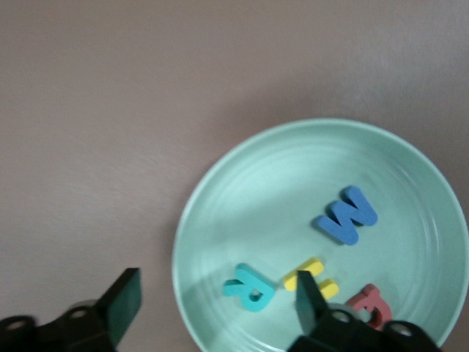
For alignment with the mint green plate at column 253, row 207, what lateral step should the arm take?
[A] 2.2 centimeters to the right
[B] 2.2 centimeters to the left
[A] 2.2 centimeters to the right
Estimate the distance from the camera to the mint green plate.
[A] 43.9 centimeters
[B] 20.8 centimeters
[B] 20.8 centimeters
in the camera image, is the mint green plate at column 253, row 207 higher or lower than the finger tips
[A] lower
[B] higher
[B] higher
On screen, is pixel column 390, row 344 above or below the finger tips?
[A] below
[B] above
[A] below
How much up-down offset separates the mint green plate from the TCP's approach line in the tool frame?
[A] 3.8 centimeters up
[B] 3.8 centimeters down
[A] 3.8 centimeters up
